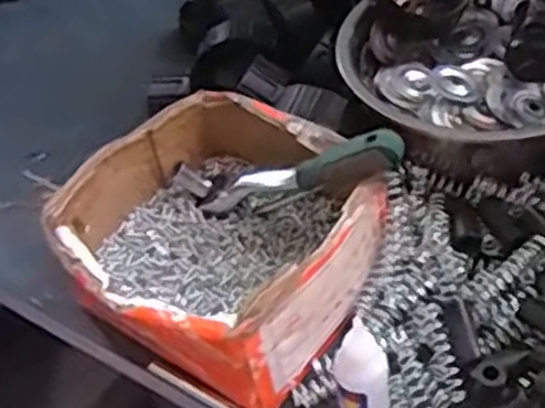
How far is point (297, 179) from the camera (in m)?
0.465
